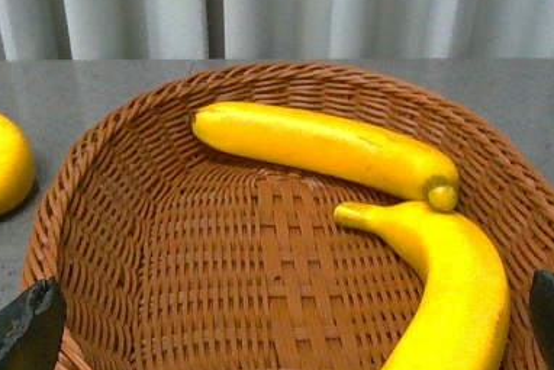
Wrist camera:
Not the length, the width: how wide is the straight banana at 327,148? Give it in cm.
The span of the straight banana at 327,148 from edge to edge is 3.9cm.

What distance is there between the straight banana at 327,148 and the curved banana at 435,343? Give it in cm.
The vector from the straight banana at 327,148 to the curved banana at 435,343 has a length of 17.2cm.

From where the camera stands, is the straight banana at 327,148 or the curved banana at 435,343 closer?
Looking at the straight banana at 327,148 and the curved banana at 435,343, the camera sits closer to the curved banana.

